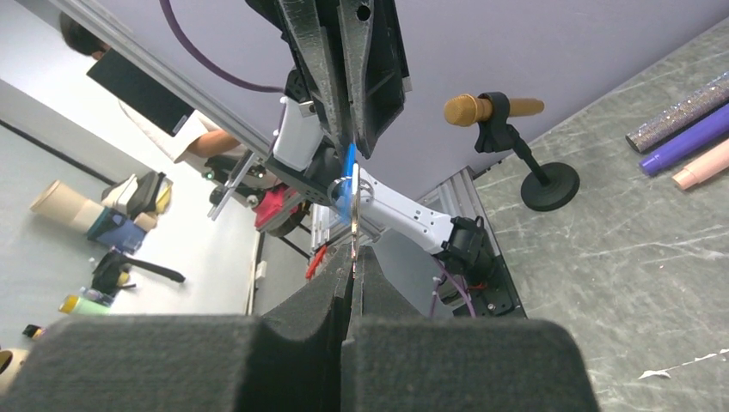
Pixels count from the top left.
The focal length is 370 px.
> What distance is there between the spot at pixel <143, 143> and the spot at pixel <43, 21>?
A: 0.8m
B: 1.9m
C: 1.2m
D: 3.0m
C
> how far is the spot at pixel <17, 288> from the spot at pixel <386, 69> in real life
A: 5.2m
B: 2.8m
B
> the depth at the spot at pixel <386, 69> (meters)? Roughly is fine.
0.2m
